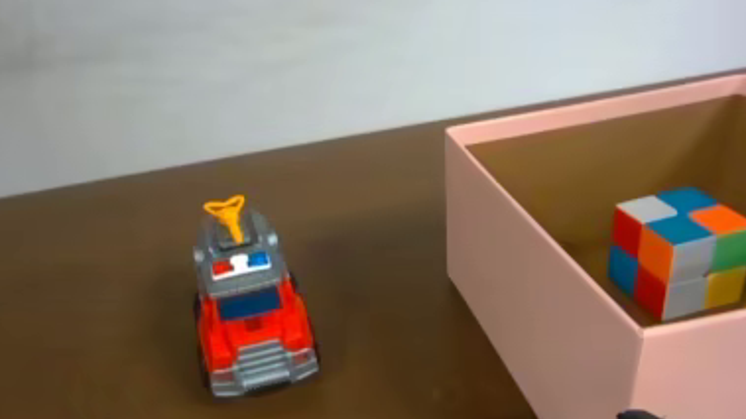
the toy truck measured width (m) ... 0.057
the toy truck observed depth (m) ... 0.329
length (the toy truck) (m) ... 0.108
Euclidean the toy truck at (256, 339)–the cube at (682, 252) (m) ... 0.225
